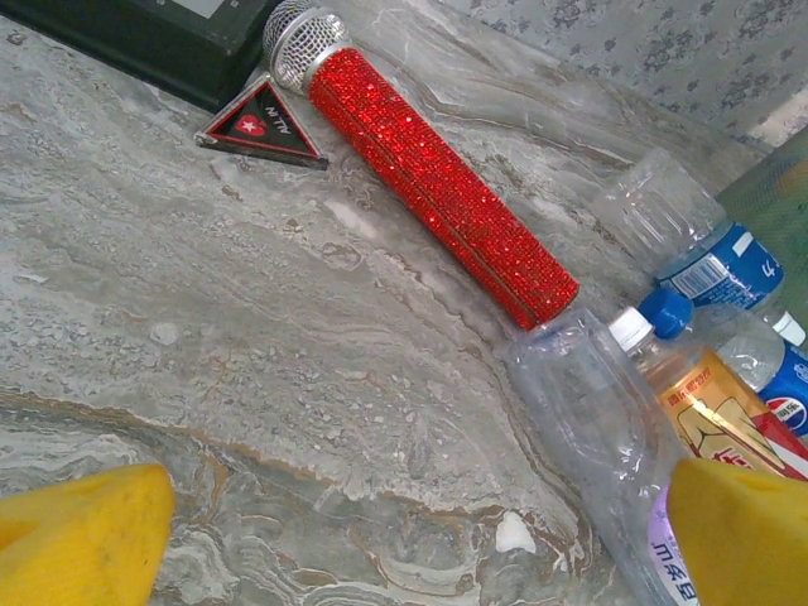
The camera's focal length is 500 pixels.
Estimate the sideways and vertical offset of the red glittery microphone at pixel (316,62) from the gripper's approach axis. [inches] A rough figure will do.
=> Move the gripper 2 inches to the left and 3 inches up.
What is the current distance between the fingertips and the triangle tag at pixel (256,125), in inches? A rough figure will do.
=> About 9 inches straight-line.
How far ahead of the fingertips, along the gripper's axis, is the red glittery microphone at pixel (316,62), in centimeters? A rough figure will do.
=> 23 centimeters ahead.
